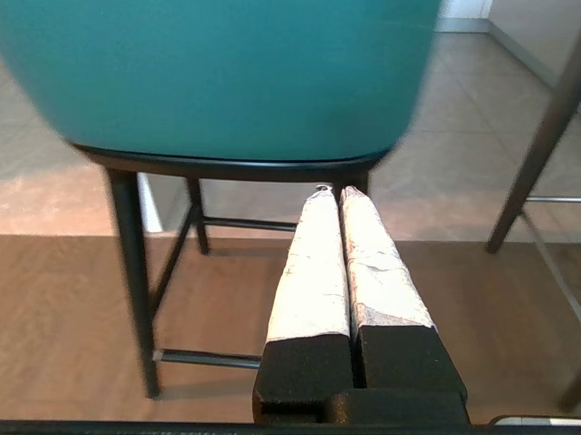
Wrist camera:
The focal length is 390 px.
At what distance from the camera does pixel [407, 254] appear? about 1004 millimetres
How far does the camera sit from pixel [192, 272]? about 954 millimetres
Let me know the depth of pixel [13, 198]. about 1185 millimetres
